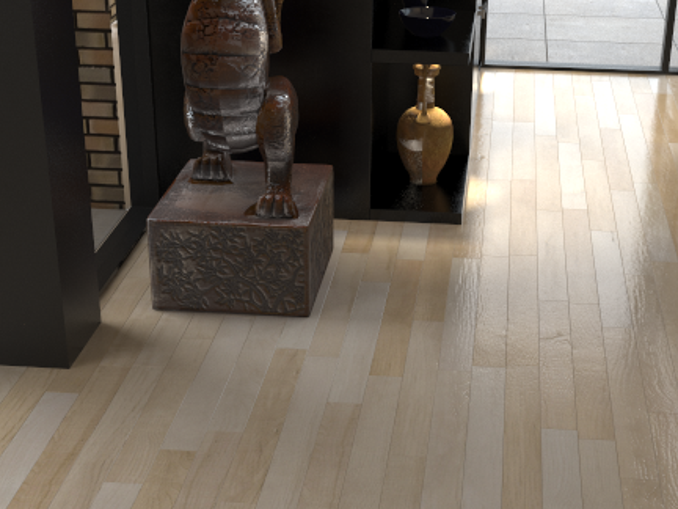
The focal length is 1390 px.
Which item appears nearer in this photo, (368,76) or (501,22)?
(368,76)

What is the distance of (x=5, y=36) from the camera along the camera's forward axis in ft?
12.4

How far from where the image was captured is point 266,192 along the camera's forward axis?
4.49 m

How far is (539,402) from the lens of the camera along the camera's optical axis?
391 cm

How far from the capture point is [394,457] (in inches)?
142

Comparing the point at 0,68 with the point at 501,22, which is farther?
the point at 501,22

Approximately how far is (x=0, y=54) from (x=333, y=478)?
1.42 m

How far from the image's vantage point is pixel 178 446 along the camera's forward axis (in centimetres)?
366

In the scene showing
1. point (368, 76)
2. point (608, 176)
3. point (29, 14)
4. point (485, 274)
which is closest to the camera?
point (29, 14)

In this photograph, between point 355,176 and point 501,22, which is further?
point 501,22

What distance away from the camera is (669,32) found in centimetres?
756

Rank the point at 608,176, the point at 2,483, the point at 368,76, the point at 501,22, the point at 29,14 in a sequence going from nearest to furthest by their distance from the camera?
the point at 2,483
the point at 29,14
the point at 368,76
the point at 608,176
the point at 501,22

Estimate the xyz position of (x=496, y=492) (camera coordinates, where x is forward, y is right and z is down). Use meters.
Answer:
(3.43, 0.40, 0.59)

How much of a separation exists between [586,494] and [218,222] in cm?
156

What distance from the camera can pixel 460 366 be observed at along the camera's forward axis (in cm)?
413

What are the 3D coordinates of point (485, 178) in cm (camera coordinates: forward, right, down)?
(589, 61, -31)

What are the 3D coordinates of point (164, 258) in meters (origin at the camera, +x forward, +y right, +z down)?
(4.47, -0.55, 0.02)

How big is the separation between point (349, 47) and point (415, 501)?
7.31 feet

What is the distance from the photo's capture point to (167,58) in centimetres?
526

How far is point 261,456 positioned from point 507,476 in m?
0.65

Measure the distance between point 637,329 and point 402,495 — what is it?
1.32 metres

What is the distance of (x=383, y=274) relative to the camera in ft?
15.9

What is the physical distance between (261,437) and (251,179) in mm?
1332
